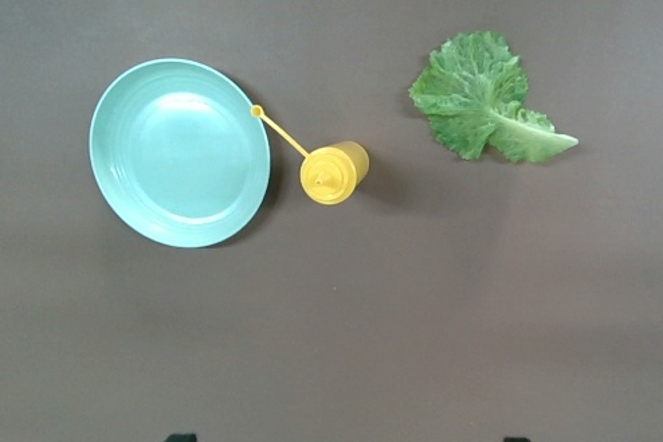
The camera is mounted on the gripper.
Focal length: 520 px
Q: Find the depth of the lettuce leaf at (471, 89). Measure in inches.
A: 20.8 inches from the camera.
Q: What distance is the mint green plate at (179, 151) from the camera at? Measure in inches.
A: The mint green plate at (179, 151) sits about 22.5 inches away.
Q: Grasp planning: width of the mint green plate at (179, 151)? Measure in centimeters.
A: 19.5 centimeters wide.
